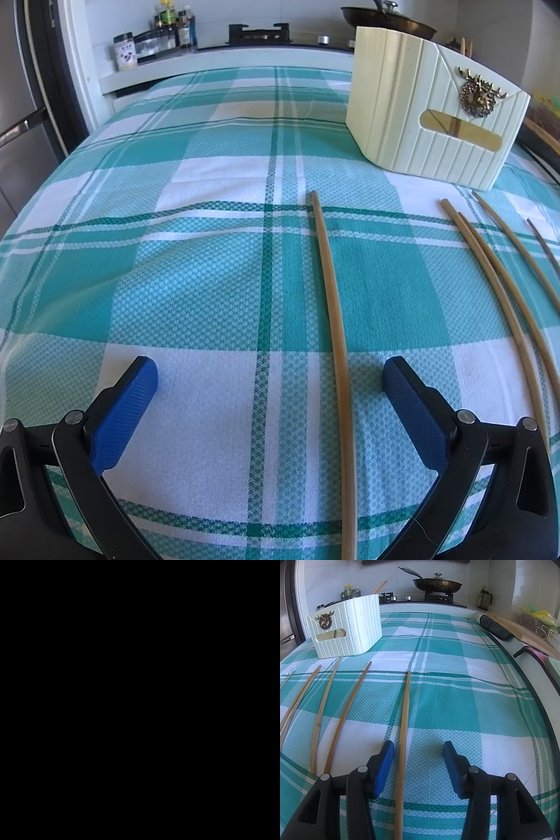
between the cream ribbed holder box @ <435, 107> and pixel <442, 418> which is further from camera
The cream ribbed holder box @ <435, 107>
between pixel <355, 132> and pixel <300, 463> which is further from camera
Pixel <355, 132>
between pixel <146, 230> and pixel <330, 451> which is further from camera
Pixel <146, 230>
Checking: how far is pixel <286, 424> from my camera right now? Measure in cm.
9.5 centimetres
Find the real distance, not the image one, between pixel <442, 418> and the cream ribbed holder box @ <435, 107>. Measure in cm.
20.8 centimetres
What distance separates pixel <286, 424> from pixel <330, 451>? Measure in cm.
2.2 centimetres
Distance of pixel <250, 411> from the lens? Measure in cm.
9.8 centimetres
